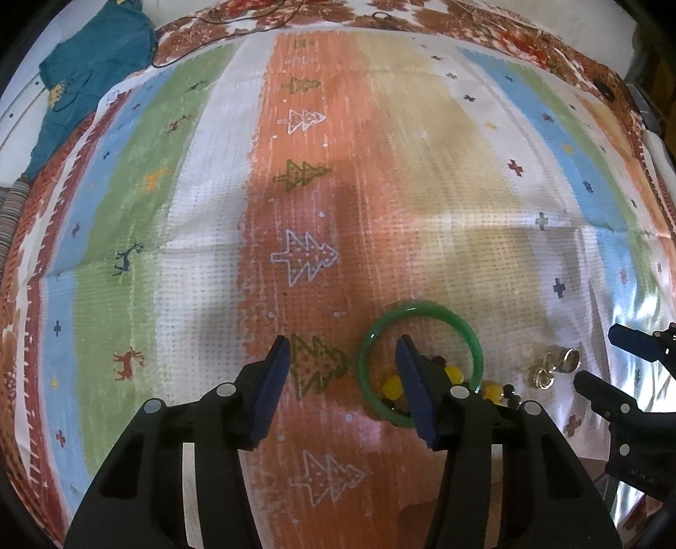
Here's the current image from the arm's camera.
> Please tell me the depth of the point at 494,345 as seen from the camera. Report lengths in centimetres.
14.2 centimetres
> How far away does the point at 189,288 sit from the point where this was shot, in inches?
5.8 inches
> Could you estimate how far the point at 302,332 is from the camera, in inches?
5.7 inches
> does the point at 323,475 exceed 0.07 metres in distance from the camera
yes
